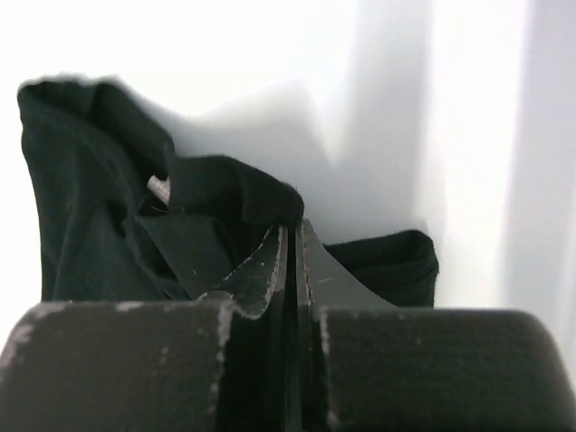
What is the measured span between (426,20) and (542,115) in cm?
7.0

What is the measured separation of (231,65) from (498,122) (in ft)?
0.491

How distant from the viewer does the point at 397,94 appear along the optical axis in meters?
0.177

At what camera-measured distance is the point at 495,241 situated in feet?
0.538

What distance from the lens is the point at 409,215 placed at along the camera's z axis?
0.177 m

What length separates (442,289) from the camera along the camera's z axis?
172mm

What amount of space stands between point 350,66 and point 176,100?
0.114m

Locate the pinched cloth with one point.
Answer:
[262, 194]

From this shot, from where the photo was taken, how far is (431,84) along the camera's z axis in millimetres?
171

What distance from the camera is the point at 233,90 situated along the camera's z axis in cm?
21.2

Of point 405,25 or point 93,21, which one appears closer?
point 405,25

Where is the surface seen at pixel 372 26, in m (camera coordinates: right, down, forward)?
(0.044, -0.098, 0.179)

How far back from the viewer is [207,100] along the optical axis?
21.9 cm

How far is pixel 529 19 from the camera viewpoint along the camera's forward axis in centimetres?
15.4

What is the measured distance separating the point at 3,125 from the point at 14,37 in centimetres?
6.7

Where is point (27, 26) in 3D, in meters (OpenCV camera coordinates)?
(-0.194, -0.141, 0.260)
